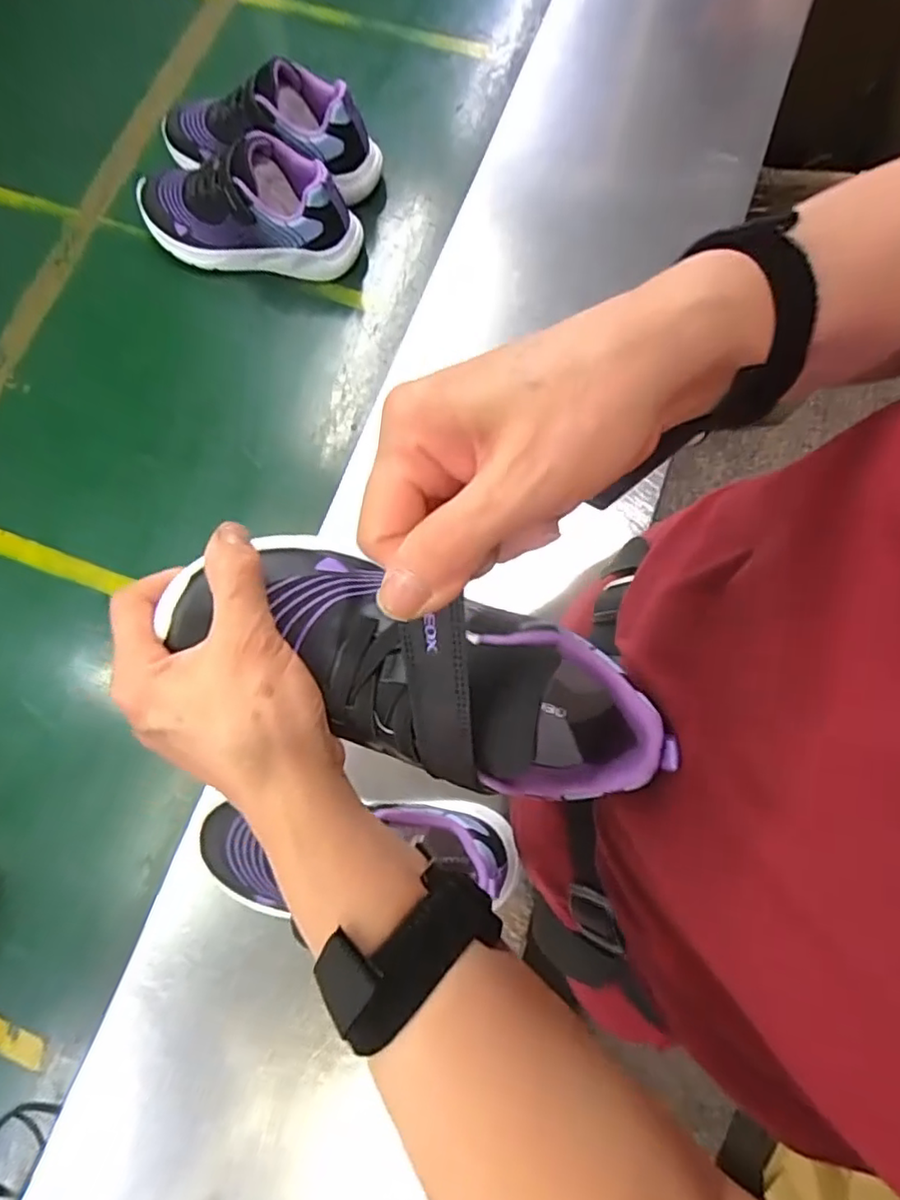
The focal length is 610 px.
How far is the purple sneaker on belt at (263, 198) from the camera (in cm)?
60.2
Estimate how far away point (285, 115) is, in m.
0.57
